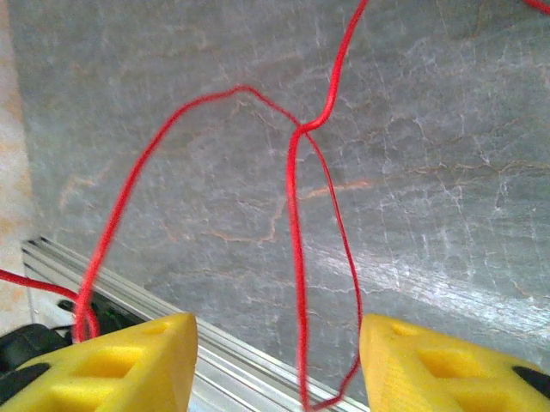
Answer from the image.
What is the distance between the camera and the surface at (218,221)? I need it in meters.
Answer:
It's about 0.339 m away.
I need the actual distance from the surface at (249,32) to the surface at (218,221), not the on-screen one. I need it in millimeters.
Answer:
It's about 176 mm.
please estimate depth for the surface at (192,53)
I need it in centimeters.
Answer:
That's 31.4 cm.
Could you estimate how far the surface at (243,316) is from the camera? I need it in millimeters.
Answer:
I'd estimate 346 mm.
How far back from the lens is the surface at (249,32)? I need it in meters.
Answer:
It's roughly 0.277 m from the lens.
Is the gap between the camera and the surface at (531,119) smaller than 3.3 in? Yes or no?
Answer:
no
